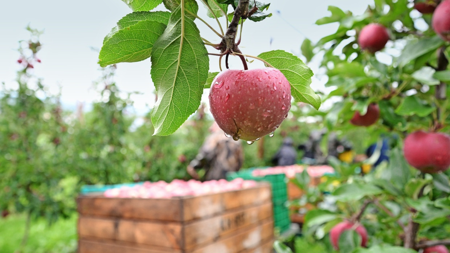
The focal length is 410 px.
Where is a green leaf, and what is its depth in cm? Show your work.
Position in the image: (178, 73)
Endpoints: (170, 133), (182, 7)
Span in the image = sqrt((182 - 170)^2 + (133 - 7)^2) = 127 px
Actual span ≈ 11.1 cm
Distance from the camera = focal length * actual span / span in the image = 410 * 11.1 / 127 = 35.8 cm
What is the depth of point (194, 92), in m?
0.35
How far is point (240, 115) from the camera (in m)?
0.37
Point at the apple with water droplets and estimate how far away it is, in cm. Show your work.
Position in the image: (249, 101)
Endpoints: (211, 110), (290, 94)
Span in the image = sqrt((290 - 211)^2 + (110 - 94)^2) = 81 px
Actual span ≈ 7.3 cm
Distance from the camera = focal length * actual span / span in the image = 410 * 7.3 / 81 = 37.0 cm
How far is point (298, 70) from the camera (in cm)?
37.1
